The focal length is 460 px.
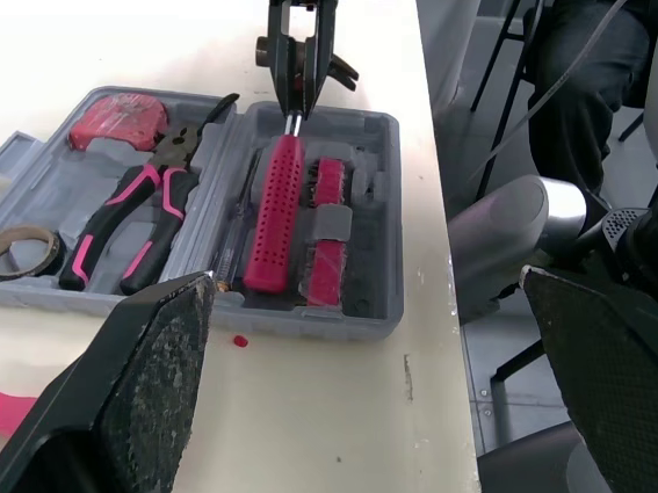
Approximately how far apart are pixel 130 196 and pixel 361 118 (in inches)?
6.89

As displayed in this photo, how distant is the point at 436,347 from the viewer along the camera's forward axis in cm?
24.1

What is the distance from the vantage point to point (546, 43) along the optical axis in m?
1.01

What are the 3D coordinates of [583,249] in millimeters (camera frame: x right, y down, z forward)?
(205, 3, 367)

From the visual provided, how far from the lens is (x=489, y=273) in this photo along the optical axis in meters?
0.43

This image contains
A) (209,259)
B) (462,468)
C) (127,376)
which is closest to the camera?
(127,376)

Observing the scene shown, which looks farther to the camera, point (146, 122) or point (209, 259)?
point (146, 122)

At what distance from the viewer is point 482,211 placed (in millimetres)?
441

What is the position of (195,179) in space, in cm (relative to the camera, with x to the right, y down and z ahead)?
(-8.6, -4.3, 29.2)

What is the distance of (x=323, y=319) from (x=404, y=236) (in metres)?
0.09

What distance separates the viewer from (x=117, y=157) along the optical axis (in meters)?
0.30

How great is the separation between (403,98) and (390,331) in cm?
24.4

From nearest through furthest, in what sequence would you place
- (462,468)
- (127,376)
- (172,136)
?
(127,376), (462,468), (172,136)

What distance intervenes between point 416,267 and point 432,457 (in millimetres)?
107

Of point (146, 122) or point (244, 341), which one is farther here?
point (146, 122)

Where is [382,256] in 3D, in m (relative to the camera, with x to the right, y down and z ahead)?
(0.031, 0.006, 0.268)

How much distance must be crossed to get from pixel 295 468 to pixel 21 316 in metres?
0.16

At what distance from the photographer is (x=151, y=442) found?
68 mm

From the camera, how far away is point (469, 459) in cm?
20.9

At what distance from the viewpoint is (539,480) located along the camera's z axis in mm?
297

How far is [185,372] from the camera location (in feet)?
0.27

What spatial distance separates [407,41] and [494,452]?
39.6 centimetres

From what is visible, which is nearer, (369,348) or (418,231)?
(369,348)
